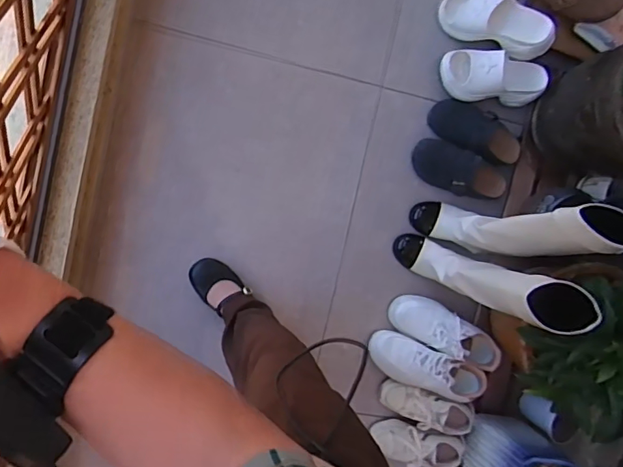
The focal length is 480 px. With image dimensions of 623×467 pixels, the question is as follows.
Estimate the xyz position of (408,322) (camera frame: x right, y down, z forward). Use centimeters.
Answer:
(22.8, 21.5, 122.5)

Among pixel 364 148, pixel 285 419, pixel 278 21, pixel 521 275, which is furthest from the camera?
pixel 364 148

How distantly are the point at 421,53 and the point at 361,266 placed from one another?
52.4 cm

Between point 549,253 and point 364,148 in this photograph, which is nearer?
point 549,253

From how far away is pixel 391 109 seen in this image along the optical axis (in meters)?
1.158

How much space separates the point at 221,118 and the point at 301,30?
0.867ft

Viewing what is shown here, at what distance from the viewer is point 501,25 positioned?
1101mm

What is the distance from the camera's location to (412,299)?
48.15 inches

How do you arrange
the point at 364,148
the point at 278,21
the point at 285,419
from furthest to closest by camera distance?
the point at 364,148
the point at 278,21
the point at 285,419

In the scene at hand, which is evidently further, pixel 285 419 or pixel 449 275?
pixel 449 275

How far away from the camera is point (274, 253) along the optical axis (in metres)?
1.163

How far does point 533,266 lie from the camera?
120.8cm

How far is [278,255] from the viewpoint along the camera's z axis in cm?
116.4

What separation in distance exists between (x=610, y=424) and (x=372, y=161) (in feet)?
2.339

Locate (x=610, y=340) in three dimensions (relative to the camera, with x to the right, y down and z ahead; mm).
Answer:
(510, 185, 917)

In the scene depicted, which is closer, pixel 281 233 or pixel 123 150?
pixel 123 150

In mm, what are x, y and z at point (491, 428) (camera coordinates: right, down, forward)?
(416, 462, 1221)

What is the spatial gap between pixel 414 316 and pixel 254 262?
0.414 metres

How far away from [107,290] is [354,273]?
592 mm

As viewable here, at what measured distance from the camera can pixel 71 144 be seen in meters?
0.842

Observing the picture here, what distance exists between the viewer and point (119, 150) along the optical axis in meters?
1.039

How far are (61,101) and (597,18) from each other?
44.60 inches

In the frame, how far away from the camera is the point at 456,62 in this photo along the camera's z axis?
113.3 centimetres
